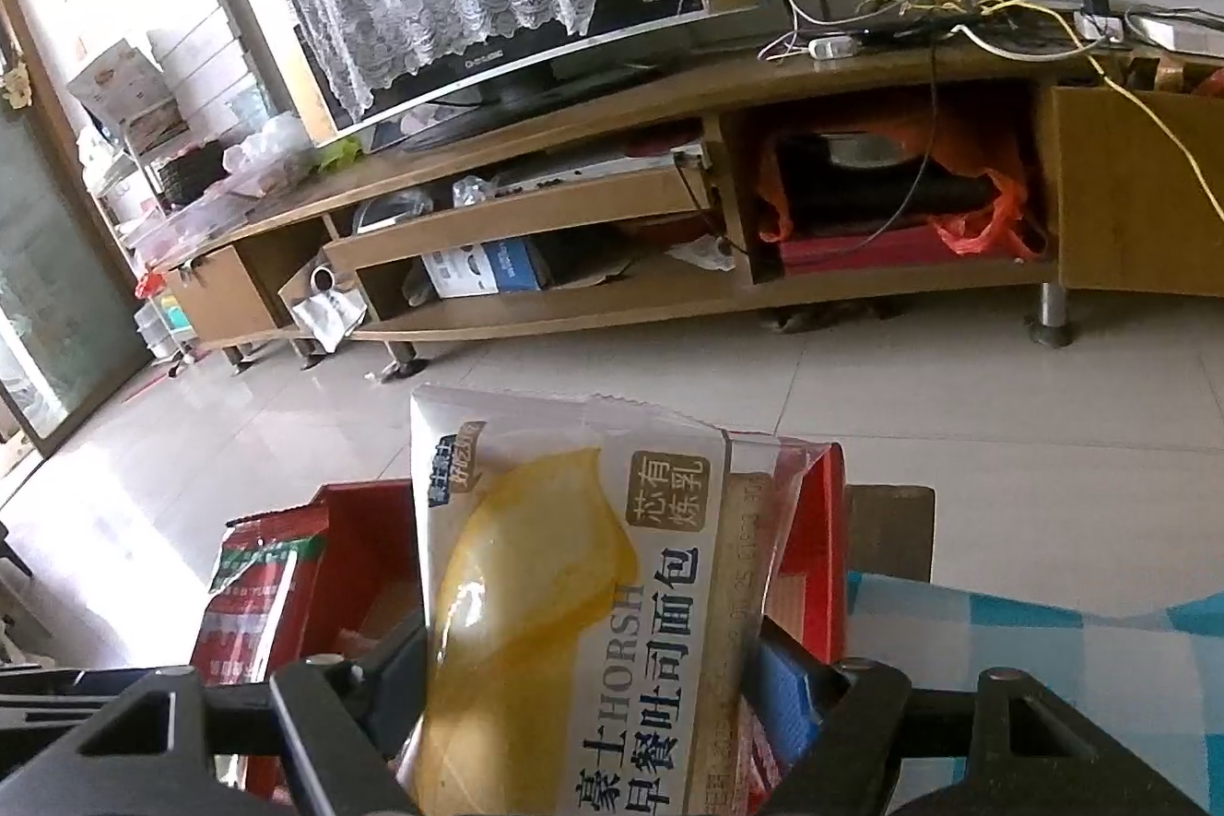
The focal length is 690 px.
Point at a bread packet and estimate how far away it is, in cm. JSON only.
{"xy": [597, 543], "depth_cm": 13.0}
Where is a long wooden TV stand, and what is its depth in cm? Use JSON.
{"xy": [1130, 218], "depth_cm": 52.8}
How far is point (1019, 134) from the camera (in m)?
0.68
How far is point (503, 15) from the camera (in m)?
0.89
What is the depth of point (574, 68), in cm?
103.3
